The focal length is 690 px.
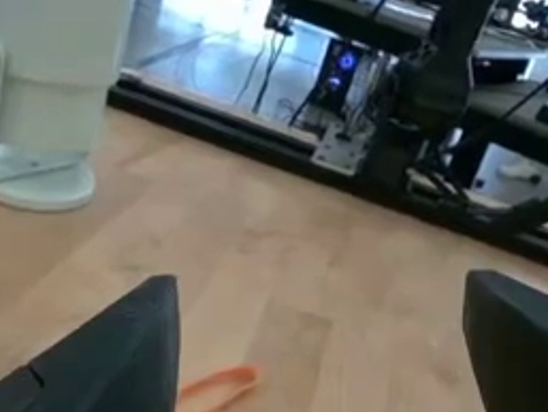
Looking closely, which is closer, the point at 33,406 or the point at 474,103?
the point at 33,406

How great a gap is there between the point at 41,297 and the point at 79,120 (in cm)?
15.2

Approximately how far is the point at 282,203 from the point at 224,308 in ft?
0.736

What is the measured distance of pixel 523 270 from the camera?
2.420 feet

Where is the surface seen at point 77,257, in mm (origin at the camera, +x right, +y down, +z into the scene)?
(-139, 36, 487)

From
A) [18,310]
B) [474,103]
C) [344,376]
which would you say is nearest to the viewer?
[18,310]

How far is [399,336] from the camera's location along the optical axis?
527 millimetres

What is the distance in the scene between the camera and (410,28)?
129.4cm

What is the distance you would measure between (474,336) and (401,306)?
47.7 cm

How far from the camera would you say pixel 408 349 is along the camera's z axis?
1.686 ft

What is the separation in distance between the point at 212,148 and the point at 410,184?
229 millimetres

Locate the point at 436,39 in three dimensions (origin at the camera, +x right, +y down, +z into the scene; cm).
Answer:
(16.6, -17.1, 70.6)

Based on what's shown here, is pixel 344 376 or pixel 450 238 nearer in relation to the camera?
pixel 344 376

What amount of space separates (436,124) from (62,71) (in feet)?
1.383

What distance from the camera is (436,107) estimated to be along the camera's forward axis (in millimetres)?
729

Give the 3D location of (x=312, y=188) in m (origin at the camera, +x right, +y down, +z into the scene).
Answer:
(0.041, -0.020, 0.760)

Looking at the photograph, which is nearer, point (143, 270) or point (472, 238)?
point (143, 270)

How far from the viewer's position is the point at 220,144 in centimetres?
79.8

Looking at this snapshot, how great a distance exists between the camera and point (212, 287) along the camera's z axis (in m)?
0.507

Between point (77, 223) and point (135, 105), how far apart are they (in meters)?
0.304

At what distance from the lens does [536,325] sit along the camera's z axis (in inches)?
3.36

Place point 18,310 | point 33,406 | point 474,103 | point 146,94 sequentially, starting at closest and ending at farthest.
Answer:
point 33,406 → point 18,310 → point 146,94 → point 474,103

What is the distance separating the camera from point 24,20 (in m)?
0.463
